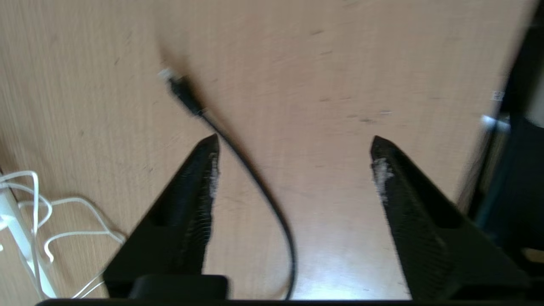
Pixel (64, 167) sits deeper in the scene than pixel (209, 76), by 57 mm.
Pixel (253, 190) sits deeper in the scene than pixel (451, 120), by 48 mm.
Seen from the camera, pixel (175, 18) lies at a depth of 195 mm.
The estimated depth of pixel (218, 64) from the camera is 203 mm.
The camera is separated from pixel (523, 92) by 178 mm.
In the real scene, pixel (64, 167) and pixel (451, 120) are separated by 333 mm, point to point.
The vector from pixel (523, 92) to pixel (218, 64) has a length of 205 mm.
